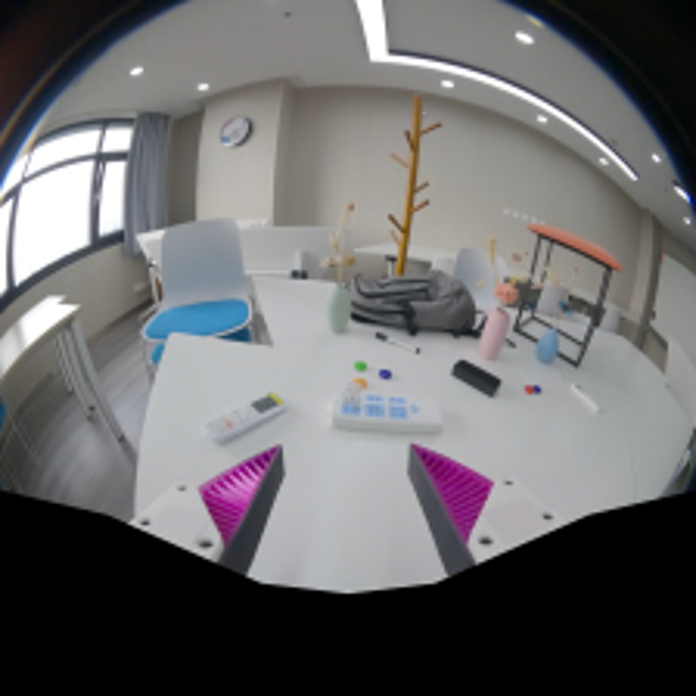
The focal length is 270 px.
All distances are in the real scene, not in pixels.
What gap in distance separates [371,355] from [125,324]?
3.043m

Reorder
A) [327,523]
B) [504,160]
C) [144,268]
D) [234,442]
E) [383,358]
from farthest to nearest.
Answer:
[144,268]
[504,160]
[383,358]
[234,442]
[327,523]

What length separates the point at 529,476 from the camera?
0.383 metres

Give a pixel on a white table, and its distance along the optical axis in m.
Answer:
(343, 467), 0.413 m

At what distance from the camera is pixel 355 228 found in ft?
8.918

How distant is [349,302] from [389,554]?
2.184 ft

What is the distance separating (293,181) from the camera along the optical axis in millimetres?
2518

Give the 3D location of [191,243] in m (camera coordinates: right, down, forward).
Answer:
(-0.719, -0.471, 1.026)

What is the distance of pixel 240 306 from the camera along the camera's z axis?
108.2 cm

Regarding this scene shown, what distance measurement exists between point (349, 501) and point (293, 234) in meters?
1.604

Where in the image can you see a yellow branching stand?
(414, 187)

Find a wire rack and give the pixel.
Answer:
(570, 281)

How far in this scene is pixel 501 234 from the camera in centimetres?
249.9

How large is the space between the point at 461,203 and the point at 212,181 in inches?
104.20

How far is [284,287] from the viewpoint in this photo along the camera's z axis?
1.181 m

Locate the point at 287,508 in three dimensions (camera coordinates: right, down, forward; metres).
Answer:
(-0.088, 0.231, 0.334)

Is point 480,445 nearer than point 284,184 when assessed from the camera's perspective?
Yes

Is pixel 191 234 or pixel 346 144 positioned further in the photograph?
pixel 346 144

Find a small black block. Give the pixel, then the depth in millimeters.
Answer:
(476, 377), 625 millimeters

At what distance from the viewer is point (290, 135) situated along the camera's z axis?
2.212m

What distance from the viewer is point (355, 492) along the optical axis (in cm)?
37.2

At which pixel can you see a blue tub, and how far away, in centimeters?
[194, 327], 88.0 centimeters

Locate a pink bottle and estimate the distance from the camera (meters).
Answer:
[495, 321], 0.722 meters
